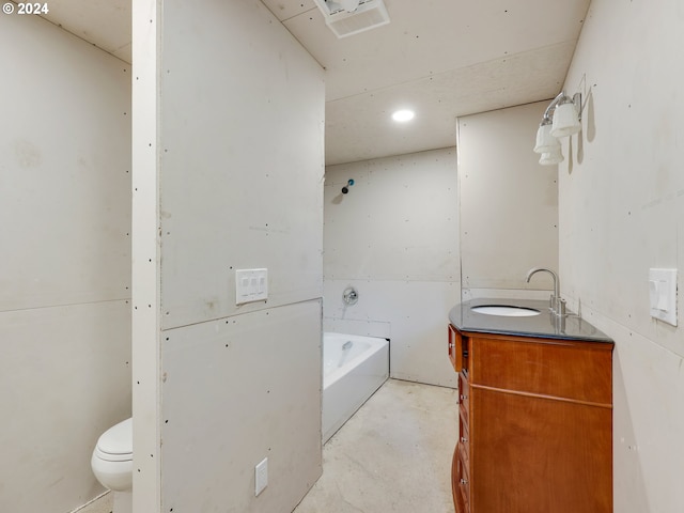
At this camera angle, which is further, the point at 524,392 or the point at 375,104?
the point at 375,104

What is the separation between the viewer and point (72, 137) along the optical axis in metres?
1.57

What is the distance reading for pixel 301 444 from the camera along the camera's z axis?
1.62 metres

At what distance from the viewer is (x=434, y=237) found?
124 inches

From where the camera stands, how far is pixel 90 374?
5.38 ft

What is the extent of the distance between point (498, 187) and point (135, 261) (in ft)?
7.85

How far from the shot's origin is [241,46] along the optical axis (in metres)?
1.25

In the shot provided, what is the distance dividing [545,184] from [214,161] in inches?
88.7

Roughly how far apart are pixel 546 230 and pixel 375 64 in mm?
1647

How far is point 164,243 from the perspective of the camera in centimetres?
96

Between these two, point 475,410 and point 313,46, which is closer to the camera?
point 475,410

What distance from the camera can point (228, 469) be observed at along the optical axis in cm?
117

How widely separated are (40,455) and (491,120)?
338cm

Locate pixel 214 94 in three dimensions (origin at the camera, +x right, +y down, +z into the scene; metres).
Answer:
(-0.46, -0.59, 1.13)

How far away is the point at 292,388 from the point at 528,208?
206 centimetres

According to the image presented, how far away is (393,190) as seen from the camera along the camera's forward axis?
3.34m

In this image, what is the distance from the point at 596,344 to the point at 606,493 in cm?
53

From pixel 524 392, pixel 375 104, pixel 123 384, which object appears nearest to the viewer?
pixel 524 392

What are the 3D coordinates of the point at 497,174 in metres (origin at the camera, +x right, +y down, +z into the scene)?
(1.19, -0.63, 2.39)

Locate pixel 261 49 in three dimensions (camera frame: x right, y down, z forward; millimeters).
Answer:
(-351, -900, 1356)

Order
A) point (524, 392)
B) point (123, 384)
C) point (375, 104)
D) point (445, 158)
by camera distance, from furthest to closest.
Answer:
1. point (445, 158)
2. point (375, 104)
3. point (123, 384)
4. point (524, 392)

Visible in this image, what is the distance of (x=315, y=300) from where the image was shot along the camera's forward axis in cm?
173

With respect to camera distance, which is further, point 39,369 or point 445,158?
point 445,158
